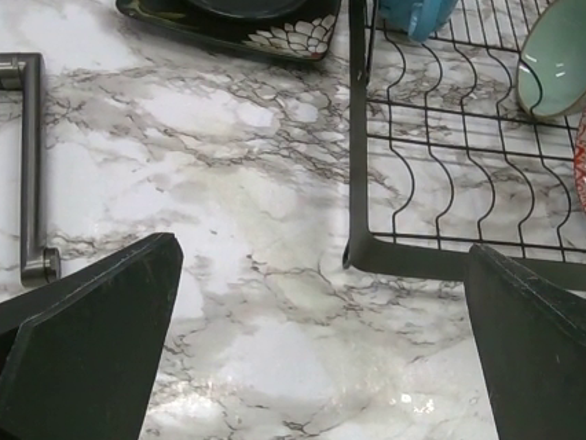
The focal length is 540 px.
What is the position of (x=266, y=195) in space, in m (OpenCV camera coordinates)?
(-0.021, -0.020, 0.434)

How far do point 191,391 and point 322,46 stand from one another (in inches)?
12.19

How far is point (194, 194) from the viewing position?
1.396 ft

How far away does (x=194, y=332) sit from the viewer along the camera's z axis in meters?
0.38

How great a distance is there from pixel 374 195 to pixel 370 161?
0.113ft

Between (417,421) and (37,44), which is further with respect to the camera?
(37,44)

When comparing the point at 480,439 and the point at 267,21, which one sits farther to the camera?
the point at 267,21

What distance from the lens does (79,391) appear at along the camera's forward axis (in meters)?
0.11

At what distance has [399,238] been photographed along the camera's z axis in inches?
16.99

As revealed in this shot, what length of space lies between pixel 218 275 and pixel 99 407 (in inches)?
11.27

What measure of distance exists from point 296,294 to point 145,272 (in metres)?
0.27

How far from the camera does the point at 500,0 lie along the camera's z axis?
0.59 metres

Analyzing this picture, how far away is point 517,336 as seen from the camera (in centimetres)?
10.4

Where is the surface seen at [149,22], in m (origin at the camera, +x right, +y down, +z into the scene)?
(-0.124, -0.171, 0.467)

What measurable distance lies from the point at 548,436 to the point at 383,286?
324mm

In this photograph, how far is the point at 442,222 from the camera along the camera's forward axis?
44.6 centimetres

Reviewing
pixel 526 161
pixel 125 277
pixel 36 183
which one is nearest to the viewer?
pixel 125 277

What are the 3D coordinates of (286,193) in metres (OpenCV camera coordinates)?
(-0.004, -0.022, 0.438)

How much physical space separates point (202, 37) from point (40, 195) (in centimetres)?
18.8

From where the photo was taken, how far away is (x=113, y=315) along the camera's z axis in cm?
12.0

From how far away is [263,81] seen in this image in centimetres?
48.5

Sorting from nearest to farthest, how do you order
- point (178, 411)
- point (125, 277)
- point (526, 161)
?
point (125, 277) → point (178, 411) → point (526, 161)

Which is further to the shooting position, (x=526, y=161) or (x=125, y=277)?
(x=526, y=161)
